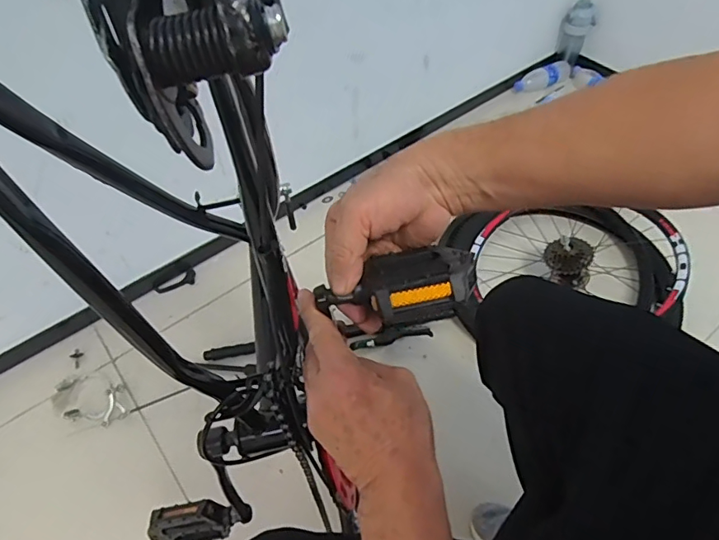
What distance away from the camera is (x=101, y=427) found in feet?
3.322

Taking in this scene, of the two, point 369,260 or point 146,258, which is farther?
point 146,258

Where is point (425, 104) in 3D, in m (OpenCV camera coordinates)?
(0.196, -0.493, 1.500)

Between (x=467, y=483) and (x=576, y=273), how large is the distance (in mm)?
525

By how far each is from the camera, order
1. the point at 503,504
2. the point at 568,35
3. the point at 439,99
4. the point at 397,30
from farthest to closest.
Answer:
the point at 568,35
the point at 439,99
the point at 397,30
the point at 503,504

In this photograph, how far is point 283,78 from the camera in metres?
1.246

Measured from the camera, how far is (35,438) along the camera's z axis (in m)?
1.000

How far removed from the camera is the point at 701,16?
1.528 metres

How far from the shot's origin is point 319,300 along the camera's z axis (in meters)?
0.386

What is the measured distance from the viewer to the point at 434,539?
305 mm

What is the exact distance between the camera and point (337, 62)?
1.252 metres

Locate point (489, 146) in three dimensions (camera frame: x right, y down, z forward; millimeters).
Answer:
(92, -87, 356)

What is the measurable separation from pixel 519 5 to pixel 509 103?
0.309m

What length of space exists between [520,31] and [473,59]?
0.220m

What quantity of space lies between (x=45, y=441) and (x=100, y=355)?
189 mm

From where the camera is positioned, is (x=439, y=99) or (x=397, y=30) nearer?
(x=397, y=30)

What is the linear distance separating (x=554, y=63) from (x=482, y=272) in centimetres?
95.1

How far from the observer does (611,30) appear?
167.7cm

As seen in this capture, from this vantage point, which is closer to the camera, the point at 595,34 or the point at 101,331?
the point at 101,331

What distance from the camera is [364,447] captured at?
341 mm

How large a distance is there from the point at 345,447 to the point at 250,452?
171 mm

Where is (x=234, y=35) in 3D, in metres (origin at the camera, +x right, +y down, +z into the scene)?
(-0.029, -0.054, 0.117)

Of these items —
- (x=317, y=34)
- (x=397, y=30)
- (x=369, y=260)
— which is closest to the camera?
(x=369, y=260)
